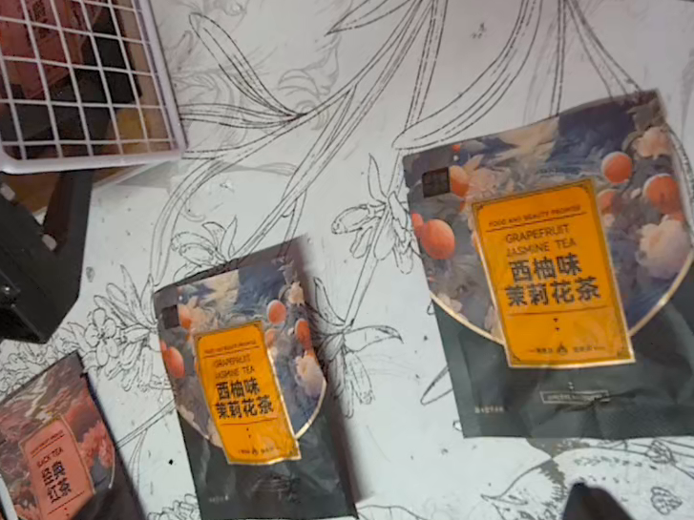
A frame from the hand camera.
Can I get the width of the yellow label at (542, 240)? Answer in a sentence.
It measures about 3.6 cm.
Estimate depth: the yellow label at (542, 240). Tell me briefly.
Looks like 19.5 cm.
